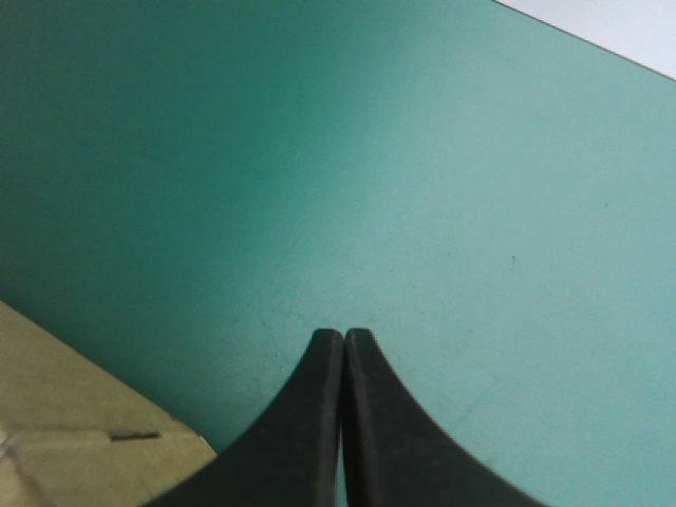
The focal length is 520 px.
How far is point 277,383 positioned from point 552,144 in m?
0.283

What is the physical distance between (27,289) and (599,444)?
41.0 cm

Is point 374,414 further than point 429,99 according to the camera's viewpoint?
No

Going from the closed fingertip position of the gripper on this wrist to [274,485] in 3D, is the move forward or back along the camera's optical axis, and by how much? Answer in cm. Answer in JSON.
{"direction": "back", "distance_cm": 6.0}

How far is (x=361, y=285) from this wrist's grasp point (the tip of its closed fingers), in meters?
0.262

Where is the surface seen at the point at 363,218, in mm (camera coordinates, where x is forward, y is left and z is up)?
(400, -21, 8)

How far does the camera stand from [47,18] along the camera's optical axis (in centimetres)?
45.0

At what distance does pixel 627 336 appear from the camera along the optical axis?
0.374m

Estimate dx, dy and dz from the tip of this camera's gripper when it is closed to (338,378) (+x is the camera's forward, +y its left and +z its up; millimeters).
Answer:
(-27, 1, 5)

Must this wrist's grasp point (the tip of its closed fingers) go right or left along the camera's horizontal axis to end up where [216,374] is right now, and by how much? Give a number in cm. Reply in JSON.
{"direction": "left", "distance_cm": 8.5}

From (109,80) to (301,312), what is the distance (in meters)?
0.249

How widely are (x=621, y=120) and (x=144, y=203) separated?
385 mm

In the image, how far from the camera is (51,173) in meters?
0.406

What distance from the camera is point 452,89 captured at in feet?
1.427

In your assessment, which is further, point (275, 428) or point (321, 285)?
point (321, 285)

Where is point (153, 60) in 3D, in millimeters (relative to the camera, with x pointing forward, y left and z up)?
(439, 153, 141)

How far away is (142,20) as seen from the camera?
45.1cm

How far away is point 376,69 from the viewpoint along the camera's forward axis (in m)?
0.439

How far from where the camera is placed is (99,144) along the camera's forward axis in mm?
414

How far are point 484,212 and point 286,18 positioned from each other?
236 millimetres

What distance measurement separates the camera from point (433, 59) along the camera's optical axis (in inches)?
17.43

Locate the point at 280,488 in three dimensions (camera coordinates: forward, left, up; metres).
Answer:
(0.062, 0.007, -0.030)

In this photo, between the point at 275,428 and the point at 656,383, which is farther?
the point at 656,383

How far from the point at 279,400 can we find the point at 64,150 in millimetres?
394

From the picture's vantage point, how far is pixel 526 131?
1.392 feet
